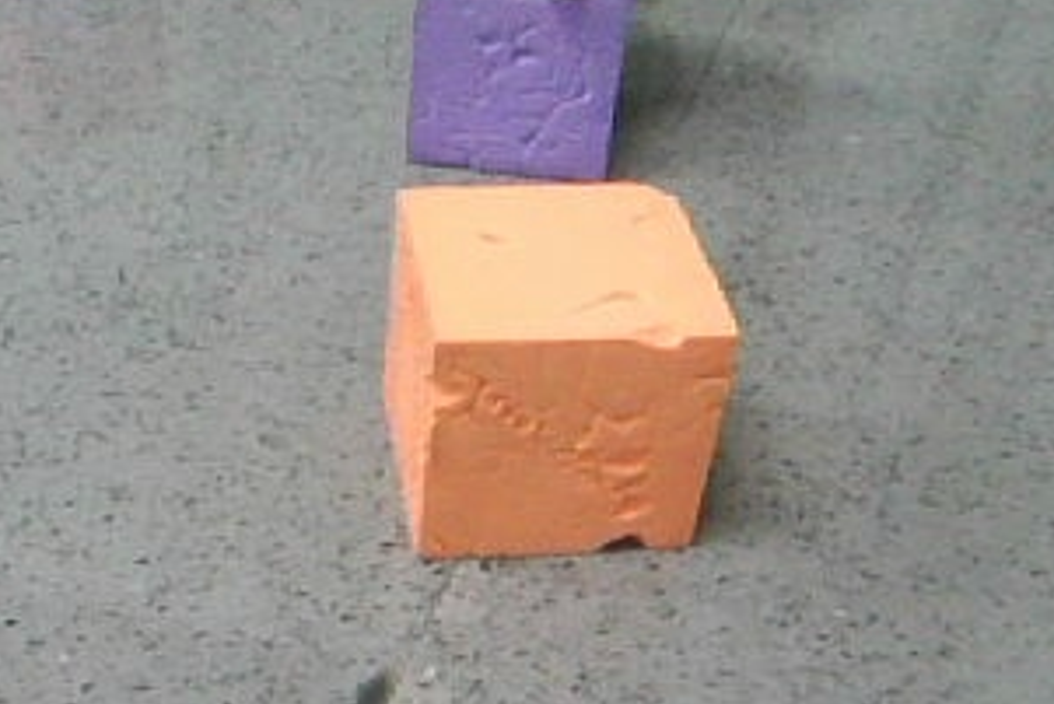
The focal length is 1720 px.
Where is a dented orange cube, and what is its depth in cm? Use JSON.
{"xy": [562, 323], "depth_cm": 34.7}
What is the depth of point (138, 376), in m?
0.430
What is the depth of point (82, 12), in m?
0.585
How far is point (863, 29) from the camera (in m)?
0.586
